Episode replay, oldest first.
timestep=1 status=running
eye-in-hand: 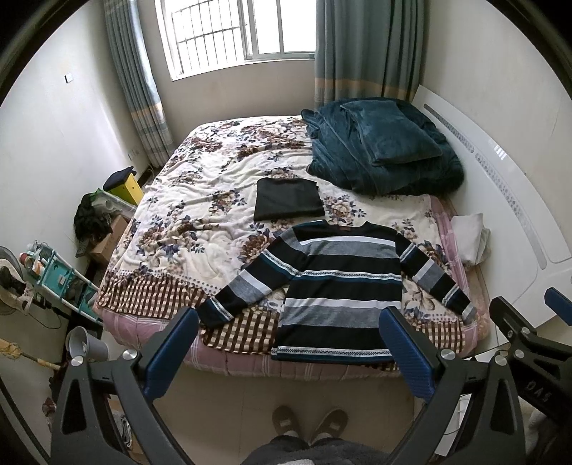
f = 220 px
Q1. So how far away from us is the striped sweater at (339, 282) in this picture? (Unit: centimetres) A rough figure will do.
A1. 72

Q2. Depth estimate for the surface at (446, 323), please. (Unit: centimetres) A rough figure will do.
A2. 60

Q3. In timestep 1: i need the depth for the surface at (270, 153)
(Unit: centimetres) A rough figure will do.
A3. 121

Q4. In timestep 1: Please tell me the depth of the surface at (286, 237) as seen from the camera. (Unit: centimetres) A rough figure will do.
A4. 85

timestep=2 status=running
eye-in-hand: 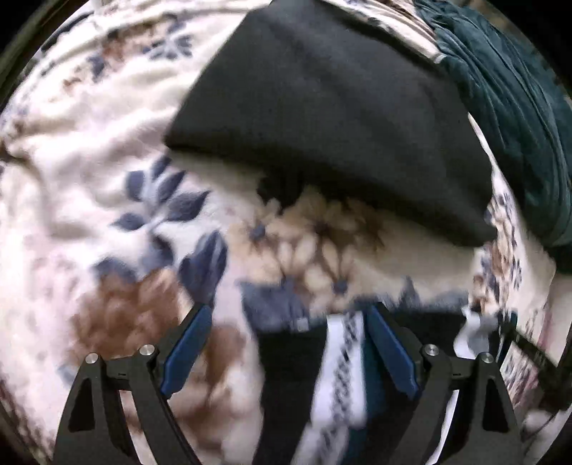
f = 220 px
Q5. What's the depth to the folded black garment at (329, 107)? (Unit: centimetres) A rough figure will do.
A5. 11

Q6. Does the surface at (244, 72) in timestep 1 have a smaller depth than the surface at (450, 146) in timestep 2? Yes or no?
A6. no

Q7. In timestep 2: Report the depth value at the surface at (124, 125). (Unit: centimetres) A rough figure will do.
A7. 11

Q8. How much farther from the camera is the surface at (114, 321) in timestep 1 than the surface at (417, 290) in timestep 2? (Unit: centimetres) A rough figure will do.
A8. 50

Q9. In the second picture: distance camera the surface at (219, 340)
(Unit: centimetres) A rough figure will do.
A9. 12

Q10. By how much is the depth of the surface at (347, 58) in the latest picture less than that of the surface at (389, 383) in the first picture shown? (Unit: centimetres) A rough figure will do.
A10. 74

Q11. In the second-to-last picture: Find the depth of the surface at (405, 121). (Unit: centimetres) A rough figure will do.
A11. 94

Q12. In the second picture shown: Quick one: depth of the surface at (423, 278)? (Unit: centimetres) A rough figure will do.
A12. 16

